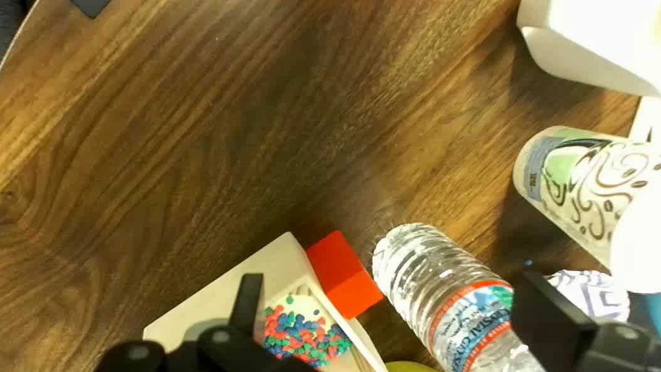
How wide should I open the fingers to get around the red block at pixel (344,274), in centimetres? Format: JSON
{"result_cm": 3.0}
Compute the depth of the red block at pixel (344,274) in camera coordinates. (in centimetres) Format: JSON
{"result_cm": 30.1}
